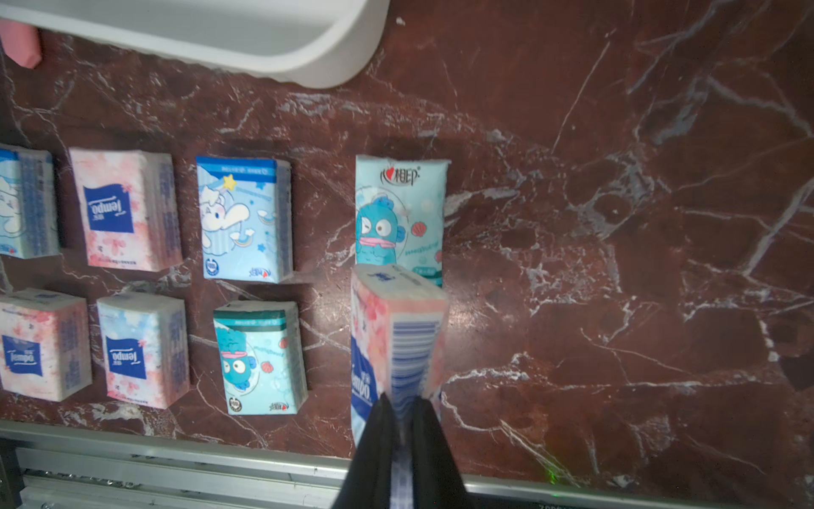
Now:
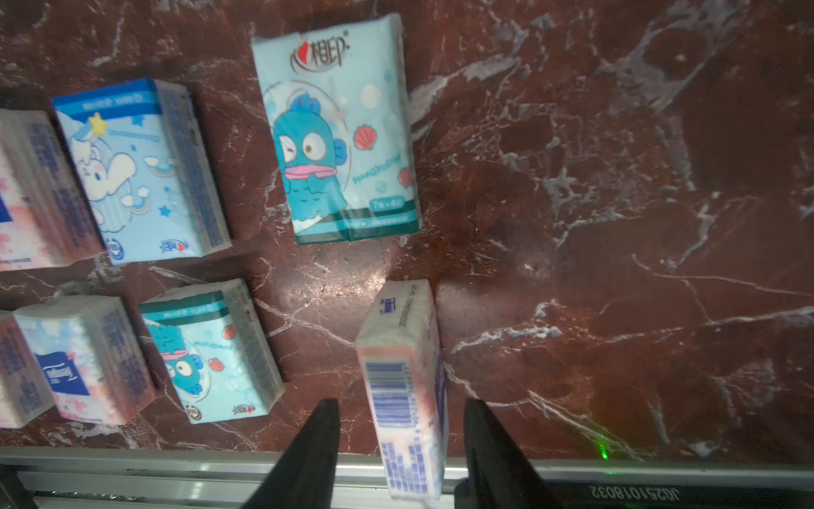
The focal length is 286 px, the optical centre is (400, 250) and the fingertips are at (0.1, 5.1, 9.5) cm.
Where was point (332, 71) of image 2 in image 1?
[406, 187]
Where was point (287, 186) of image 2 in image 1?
[359, 248]
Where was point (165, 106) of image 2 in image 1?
[278, 177]
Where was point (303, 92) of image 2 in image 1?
[384, 195]
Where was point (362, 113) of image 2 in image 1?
[419, 214]
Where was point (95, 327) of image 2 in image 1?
[164, 323]
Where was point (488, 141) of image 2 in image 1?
[493, 237]
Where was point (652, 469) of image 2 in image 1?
[586, 495]
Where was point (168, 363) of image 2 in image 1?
[226, 360]
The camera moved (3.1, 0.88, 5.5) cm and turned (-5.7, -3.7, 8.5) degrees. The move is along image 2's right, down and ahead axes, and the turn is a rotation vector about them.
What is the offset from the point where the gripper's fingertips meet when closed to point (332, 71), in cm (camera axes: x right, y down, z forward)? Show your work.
Match in image 1: (406, 187)
Lens distortion: small
Without the rotation = (406, 187) rotated by (5.7, 3.7, -8.5) degrees = (413, 155)
Disparity in y = 155 - 71 = 84 px
Pixels from centre = 155 - 250 = -95 px
Depth = (focal length × move down - pixels from centre × move ahead) / disparity = (286 × 0.88 - (-95) × 5.5) / 84 = (251.68 - (-522.5)) / 84 = 774.18 / 84 = 9.2 cm
Right of the camera ≈ -2.2 cm
Down from the camera ≈ -5.4 cm
From the fingertips = (right, down, depth) - fingertips = (-2.2, -5.4, 9.2) - (0.1, 5.1, 9.5) = (-2.3, -10.5, -0.3) cm
If I closed now, would that point be between the fingertips? no
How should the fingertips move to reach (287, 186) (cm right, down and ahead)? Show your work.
Match in image 1: (359, 248)
Lens distortion: small
Without the rotation = (359, 248) rotated by (5.7, 3.7, -8.5) degrees = (376, 224)
Disparity in x = 376 - 287 = 89 px
Pixels from centre = 376 - 400 = -24 px
Depth = (focal length × move right - pixels from centre × move ahead) / disparity = (286 × 3.1 - (-24) × 5.5) / 89 = (886.6 - (-132)) / 89 = 1018.6 / 89 = 11.4 cm
Right of the camera ≈ -4.5 cm
Down from the camera ≈ -2.4 cm
From the fingertips = (right, down, depth) - fingertips = (-4.5, -2.4, 11.4) - (0.1, 5.1, 9.5) = (-4.6, -7.5, 1.9) cm
If I closed now, would that point be between the fingertips? no
